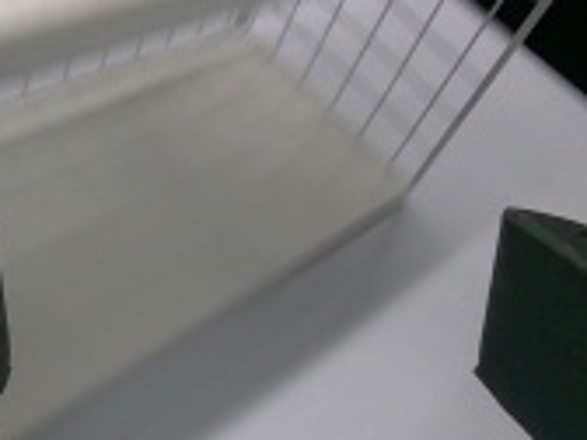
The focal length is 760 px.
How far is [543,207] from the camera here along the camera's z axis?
1.683 ft

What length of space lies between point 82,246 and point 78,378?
6.7 centimetres

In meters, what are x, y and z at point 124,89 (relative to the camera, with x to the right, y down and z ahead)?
(-0.093, -0.071, 0.412)

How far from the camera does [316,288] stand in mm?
388

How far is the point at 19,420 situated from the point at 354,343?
6.62 inches

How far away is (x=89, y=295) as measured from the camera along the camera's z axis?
0.32 metres

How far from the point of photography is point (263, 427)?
0.33 m

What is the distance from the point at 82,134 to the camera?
37.8 cm

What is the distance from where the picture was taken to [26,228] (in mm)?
328

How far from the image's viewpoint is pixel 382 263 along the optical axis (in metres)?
0.42

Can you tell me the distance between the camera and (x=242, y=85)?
452 mm

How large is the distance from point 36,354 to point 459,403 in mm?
204

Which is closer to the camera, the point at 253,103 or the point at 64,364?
the point at 64,364

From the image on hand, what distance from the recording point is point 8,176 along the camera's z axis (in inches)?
13.52

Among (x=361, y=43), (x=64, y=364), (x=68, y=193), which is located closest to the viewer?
(x=64, y=364)

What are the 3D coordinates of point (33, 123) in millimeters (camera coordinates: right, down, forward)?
(-131, -48, 371)

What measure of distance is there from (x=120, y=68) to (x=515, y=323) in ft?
1.17

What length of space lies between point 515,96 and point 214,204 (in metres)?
0.29

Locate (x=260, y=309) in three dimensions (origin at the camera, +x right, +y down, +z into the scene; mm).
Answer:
(-17, 43, 366)

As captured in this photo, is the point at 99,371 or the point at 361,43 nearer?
the point at 99,371

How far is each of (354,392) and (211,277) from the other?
0.09 meters

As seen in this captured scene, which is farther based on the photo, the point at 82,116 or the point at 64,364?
the point at 82,116

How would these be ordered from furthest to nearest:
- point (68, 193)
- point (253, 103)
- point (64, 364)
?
point (253, 103) → point (68, 193) → point (64, 364)
